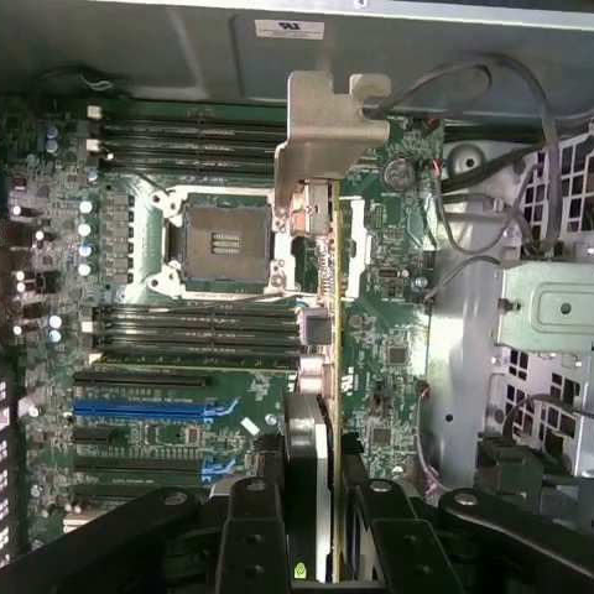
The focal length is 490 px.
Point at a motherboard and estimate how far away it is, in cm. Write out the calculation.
Position in the image: (165, 291)
Endpoints: (11, 320), (428, 329)
Size in pixels = sqrt((428 - 11)^2 + (329 - 320)^2) = 417 px
True size: about 28.5 cm
Distance from the camera = focal length * true size / size in pixels = 490 * 28.5 / 417 = 33.5 cm
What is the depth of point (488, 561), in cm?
9.4
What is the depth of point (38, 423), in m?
0.339
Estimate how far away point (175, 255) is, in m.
0.327
